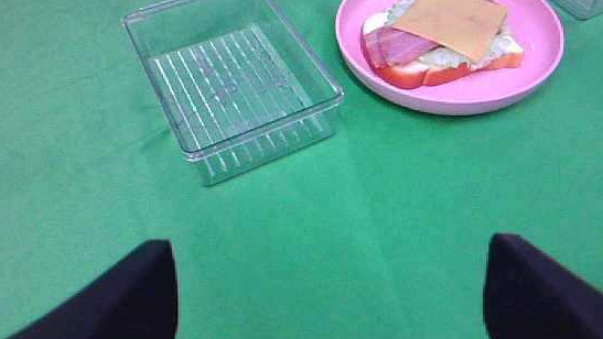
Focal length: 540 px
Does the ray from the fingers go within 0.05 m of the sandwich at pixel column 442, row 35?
no
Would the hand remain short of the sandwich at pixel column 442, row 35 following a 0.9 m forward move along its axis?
no
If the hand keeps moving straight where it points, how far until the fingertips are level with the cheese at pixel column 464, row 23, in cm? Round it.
41 cm
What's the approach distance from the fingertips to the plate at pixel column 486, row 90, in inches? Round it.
15 in
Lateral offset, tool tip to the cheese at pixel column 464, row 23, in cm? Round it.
right 13 cm
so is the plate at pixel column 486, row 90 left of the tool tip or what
no
